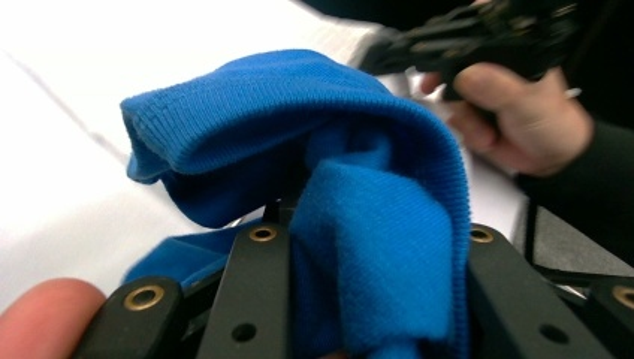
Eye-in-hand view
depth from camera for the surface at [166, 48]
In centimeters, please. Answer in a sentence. In camera coordinates, the surface at [166, 48] has a depth of 28.3 cm.
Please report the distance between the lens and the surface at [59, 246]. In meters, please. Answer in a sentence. From where the picture was taken, the surface at [59, 246] is about 0.152 m away.
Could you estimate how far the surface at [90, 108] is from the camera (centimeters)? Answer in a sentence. In this image, the depth of the surface at [90, 108] is roughly 21.2 cm.
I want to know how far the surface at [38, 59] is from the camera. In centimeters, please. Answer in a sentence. The surface at [38, 59] lies at roughly 22.4 cm from the camera.
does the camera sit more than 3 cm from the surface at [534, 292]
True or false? true
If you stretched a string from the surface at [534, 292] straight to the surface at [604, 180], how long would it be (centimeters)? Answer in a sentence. The surface at [604, 180] lies at a distance from the surface at [534, 292] of about 25.2 cm.
